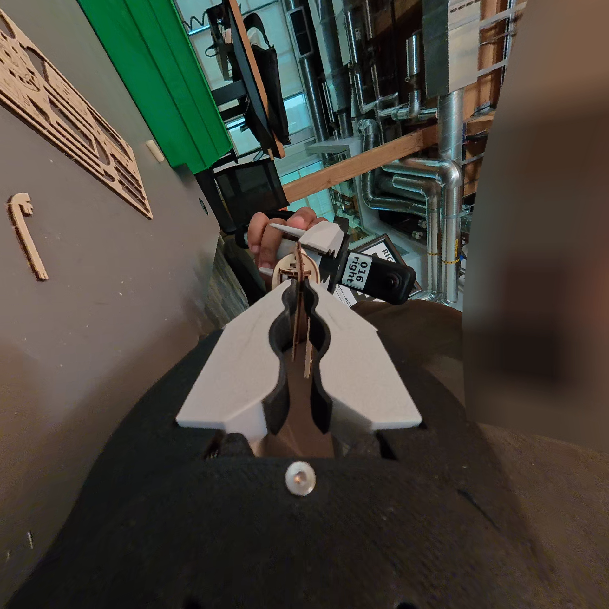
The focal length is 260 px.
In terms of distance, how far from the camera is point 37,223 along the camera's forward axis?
5.01 inches

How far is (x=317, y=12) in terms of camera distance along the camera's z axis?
382.6cm

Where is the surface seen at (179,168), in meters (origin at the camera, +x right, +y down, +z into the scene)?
(-0.217, -0.235, 0.442)

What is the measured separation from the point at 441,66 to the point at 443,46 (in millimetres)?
121

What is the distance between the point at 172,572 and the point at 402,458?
0.153 ft

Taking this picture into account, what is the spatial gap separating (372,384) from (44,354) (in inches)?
5.16

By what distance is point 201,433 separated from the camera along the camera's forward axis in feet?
0.203

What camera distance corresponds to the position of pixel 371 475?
2.00 inches

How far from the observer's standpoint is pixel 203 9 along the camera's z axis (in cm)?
473.1

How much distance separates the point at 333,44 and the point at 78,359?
18.911 feet

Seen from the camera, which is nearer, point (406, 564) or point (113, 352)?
point (406, 564)

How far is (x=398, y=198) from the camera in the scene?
3617 mm

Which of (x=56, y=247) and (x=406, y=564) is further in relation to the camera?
(x=56, y=247)

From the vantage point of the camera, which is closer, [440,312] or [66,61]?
[66,61]

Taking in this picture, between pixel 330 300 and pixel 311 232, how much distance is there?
78 millimetres

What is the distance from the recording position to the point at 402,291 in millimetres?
279

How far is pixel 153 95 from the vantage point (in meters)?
0.351

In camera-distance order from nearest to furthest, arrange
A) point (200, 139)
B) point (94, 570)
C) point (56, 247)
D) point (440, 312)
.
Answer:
point (94, 570), point (56, 247), point (440, 312), point (200, 139)

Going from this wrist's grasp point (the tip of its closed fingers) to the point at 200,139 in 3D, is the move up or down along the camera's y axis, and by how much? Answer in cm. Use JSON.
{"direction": "up", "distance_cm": 23.3}

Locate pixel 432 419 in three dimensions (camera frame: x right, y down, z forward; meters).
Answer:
(0.033, 0.029, 0.065)

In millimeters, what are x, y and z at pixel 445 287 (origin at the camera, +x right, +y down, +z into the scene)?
(1653, -195, 2995)

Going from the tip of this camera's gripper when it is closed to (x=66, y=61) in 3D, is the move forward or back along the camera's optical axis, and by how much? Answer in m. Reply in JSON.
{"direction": "forward", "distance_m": 0.065}

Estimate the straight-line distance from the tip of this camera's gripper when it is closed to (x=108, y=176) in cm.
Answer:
19.2

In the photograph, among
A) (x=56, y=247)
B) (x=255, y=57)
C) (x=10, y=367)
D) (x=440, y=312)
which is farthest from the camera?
(x=255, y=57)

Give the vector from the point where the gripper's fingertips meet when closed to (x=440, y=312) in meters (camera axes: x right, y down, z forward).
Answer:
(0.180, 0.025, 0.185)

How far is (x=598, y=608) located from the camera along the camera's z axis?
0.417 ft

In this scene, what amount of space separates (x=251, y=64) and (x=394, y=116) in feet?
7.359
